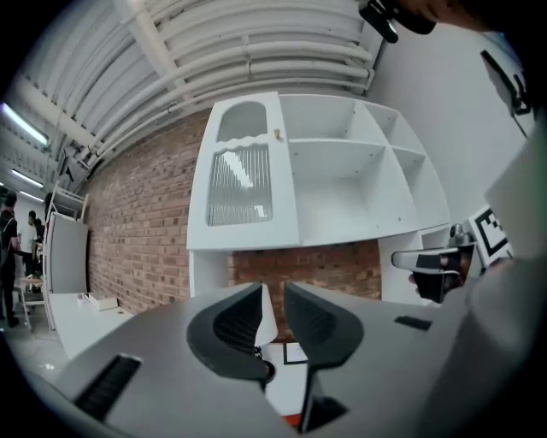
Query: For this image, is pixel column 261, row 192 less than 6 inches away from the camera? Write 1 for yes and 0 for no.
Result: 0
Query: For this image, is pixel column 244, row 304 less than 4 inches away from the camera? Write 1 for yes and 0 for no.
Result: 1
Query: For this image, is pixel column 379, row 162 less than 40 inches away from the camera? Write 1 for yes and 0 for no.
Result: 1
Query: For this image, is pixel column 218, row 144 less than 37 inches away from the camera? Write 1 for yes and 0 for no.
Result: 1
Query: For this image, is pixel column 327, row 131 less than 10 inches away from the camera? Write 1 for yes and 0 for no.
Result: 0
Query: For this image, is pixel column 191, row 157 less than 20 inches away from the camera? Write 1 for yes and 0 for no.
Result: 0
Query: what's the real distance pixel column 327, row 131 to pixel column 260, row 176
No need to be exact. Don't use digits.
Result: twenty-four inches
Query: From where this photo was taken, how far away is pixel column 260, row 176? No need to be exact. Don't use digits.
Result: fourteen inches
